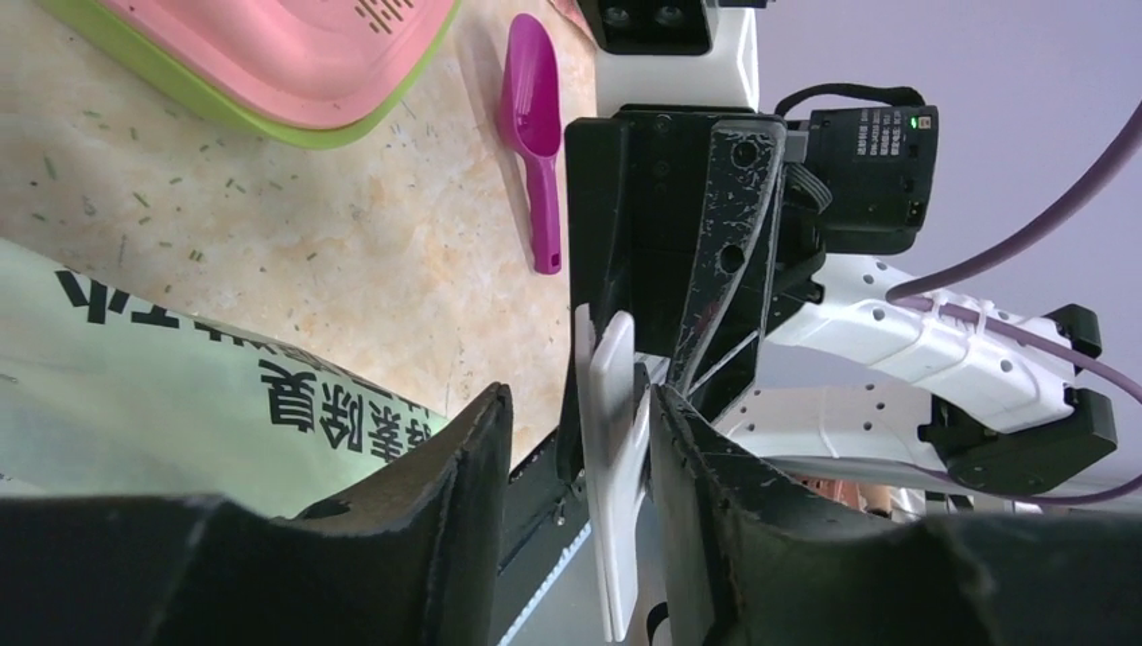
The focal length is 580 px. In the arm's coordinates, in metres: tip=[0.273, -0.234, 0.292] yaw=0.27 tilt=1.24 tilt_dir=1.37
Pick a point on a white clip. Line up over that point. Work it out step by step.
White clip: pixel (616, 429)
Spot straight below the gripper: (350, 398)
Error right in the picture ~ 0.014 m
Error up in the picture ~ -0.008 m
Picture right, in the arm's axes = (cos(yaw), sin(yaw)) = (cos(0.27), sin(0.27)) = (0.964, 0.267)
Picture up, in the arm's axes = (-sin(yaw), cos(yaw)) = (-0.267, 0.964)
Move = error right * picture right + error up * picture up = 0.014 * (0.964, 0.267) + (-0.008) * (-0.267, 0.964) = (0.016, -0.004) m
Goal = tip + move = (0.273, -0.234) + (0.016, -0.004) = (0.289, -0.238) m
Distance to move = sqrt(0.016**2 + (-0.004)**2) = 0.016 m
Lined up already (within 0.02 m)? 0.016 < 0.02, so yes
